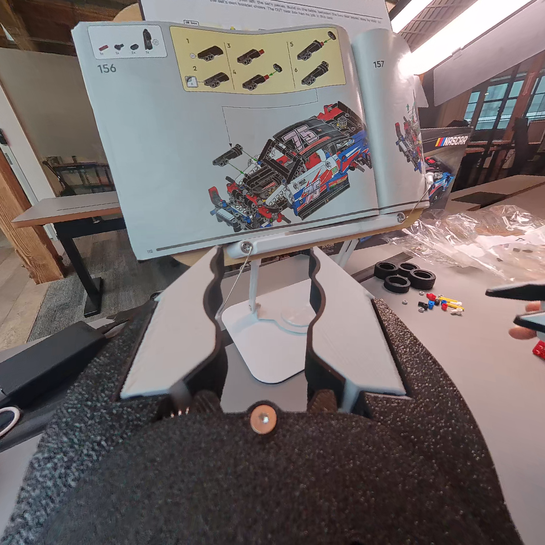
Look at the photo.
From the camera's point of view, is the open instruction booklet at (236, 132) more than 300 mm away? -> No
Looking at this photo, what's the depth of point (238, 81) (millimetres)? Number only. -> 213
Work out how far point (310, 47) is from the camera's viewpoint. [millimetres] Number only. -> 225
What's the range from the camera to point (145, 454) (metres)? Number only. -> 0.046
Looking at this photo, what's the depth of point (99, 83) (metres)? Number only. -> 0.184
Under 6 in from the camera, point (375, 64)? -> No
